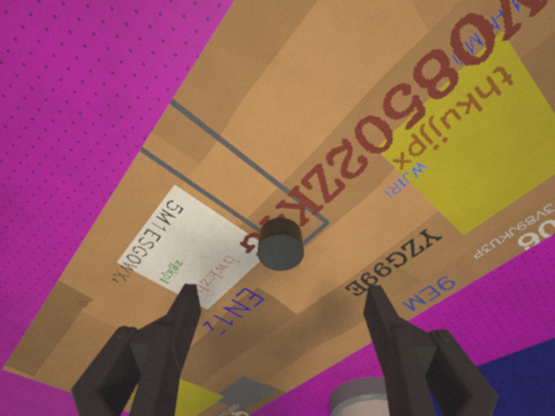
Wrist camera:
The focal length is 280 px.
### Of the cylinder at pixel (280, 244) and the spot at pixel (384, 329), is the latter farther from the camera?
no

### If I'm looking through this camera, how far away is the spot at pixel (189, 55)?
I'd estimate 15.0 cm.

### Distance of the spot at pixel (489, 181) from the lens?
The spot at pixel (489, 181) sits about 18.7 cm away.

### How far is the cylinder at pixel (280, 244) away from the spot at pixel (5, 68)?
18.6 cm or so.

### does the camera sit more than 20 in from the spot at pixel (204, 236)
no

